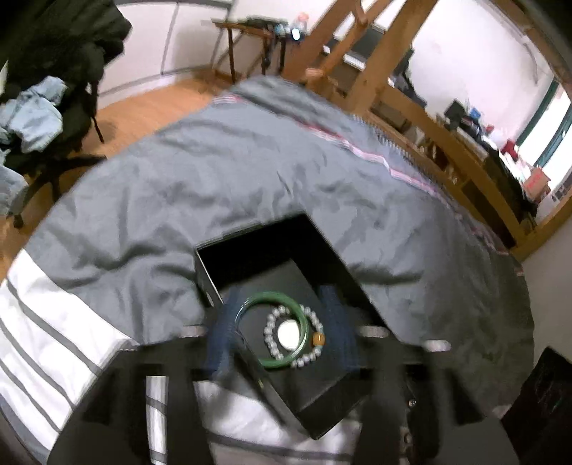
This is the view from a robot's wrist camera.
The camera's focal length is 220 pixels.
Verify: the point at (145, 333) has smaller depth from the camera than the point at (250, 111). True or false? true
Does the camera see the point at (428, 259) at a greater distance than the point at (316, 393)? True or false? true
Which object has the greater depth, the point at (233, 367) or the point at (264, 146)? the point at (264, 146)
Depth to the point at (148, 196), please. roughly 210 mm
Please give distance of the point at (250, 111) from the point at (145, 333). roughly 414 mm
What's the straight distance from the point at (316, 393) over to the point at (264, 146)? roughly 347 mm
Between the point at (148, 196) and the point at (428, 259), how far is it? roughly 442 mm
